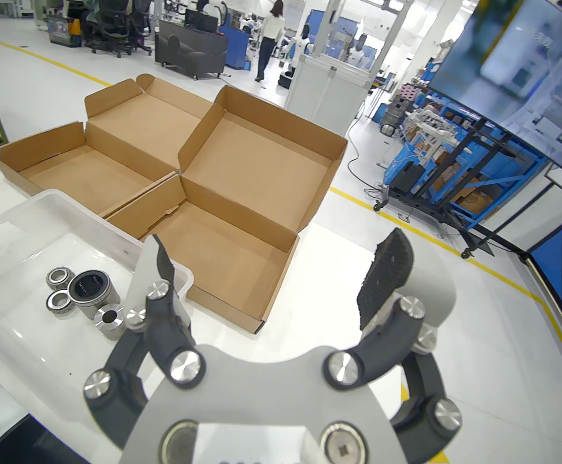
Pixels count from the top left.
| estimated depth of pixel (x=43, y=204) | 32.3 cm |
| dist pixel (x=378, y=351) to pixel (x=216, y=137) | 53.1 cm |
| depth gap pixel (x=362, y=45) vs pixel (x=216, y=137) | 175.3 cm |
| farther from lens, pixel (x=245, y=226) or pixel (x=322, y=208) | pixel (x=322, y=208) |
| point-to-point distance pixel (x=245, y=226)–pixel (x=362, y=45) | 288.1 cm |
